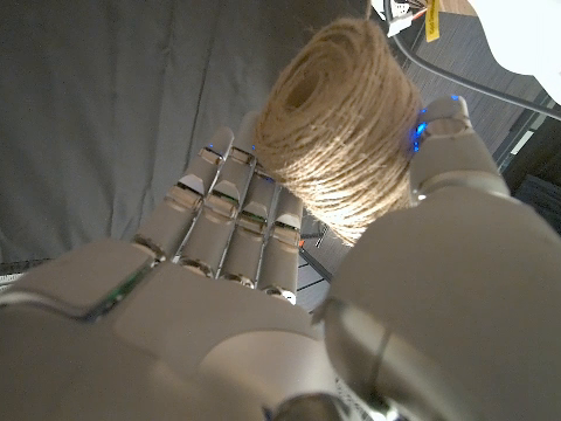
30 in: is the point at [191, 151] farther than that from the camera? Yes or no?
No

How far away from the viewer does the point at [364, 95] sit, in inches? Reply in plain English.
The point at [364, 95] appears at a camera distance of 3.9 in.

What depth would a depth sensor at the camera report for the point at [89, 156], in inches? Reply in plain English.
From where the picture was taken, the point at [89, 156] is about 19.6 in away.

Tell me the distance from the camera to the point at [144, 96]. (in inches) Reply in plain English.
The distance between the lens and the point at [144, 96] is 20.1 in.

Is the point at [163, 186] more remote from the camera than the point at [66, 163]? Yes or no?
Yes

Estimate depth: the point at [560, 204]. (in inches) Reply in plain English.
The range from the camera to the point at [560, 204] is 56.5 in.

